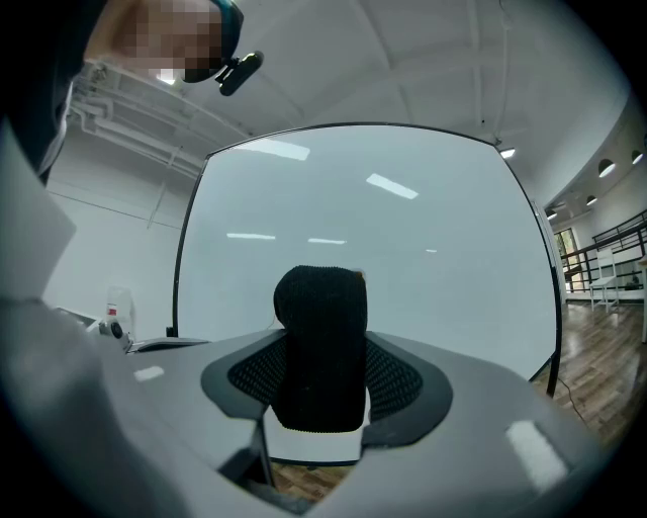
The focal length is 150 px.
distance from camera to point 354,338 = 88mm
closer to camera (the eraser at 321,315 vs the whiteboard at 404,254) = The eraser
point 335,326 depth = 89mm
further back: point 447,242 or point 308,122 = Point 308,122
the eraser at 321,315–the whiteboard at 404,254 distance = 262mm
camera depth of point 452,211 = 309mm
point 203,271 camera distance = 317mm
